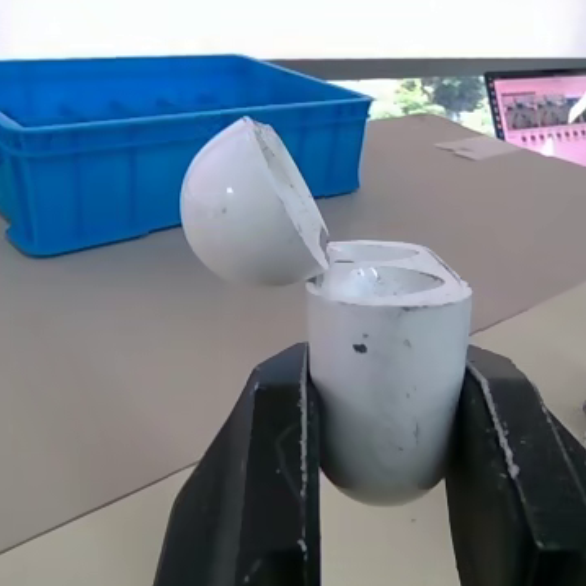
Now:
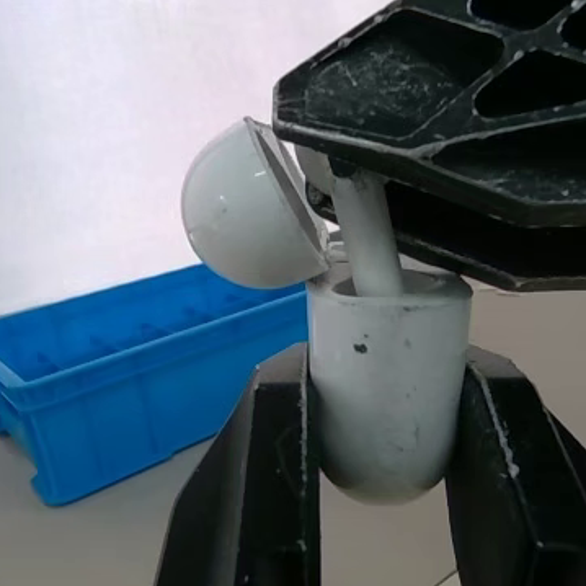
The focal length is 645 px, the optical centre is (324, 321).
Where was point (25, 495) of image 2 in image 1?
[0, 244]
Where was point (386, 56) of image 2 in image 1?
moved
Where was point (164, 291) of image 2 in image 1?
[141, 74]
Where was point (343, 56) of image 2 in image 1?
moved
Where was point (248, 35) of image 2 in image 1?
out of view
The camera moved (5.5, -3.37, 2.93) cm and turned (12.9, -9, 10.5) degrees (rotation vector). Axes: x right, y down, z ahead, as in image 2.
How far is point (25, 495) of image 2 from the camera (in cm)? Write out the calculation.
In image 1: (0, 244)
Lens distortion: small
Corrected for the turn = (0, 244) rotated by (-12.9, 9, -10.5) degrees = (121, 438)
Disparity in x = 121 − 25 = 96 px
Pixels from centre = 121 − 324 = -203 px
Depth = (focal length × move right − pixels from centre × move ahead) ÷ disparity = (645 × 5.5 − (-203) × 2.93) ÷ 96 = (3547.5 − (-594.79)) ÷ 96 = 4142.29 ÷ 96 = 43.1 cm
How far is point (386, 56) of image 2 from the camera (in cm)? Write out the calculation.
In image 1: it moved, so can't triangulate
Depth ≈ 6.6 cm
